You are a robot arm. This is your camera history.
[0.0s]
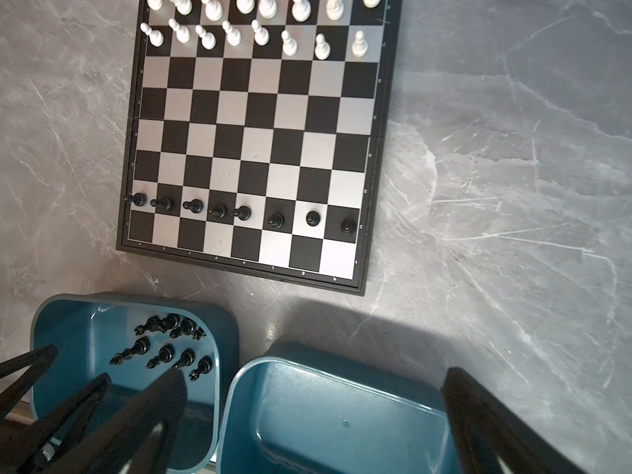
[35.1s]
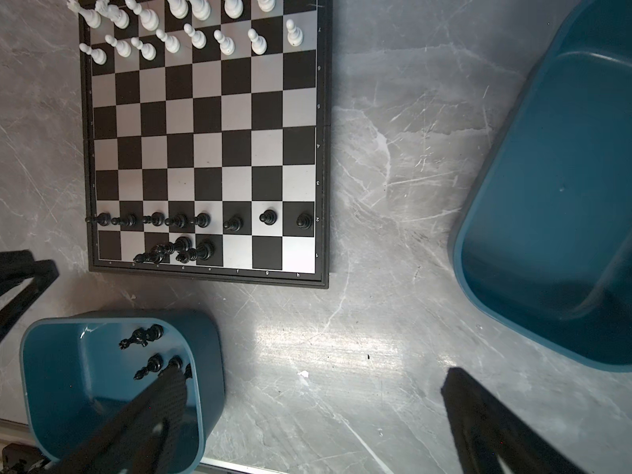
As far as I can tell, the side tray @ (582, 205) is 246 mm from the camera.
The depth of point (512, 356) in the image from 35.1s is 271 mm.
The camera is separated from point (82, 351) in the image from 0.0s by 362 mm.
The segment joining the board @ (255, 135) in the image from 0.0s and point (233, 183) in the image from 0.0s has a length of 57 mm.
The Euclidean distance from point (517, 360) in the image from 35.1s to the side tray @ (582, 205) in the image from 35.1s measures 151 mm.
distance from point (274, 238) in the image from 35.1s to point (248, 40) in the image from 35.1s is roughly 200 mm
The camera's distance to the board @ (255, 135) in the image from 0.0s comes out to 301 mm.
